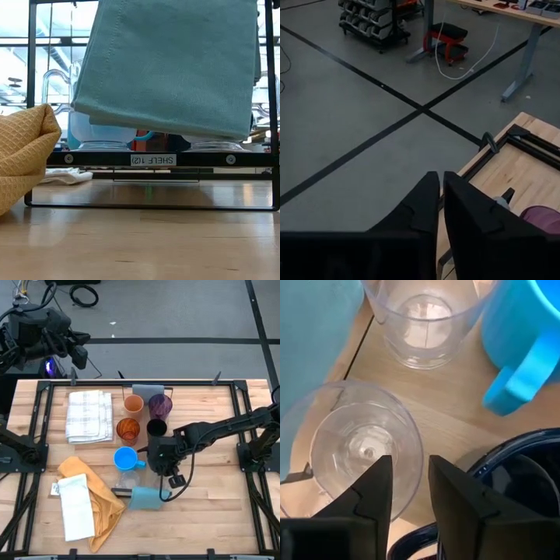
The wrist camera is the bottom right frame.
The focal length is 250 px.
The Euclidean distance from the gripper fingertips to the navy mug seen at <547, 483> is 12 centimeters.
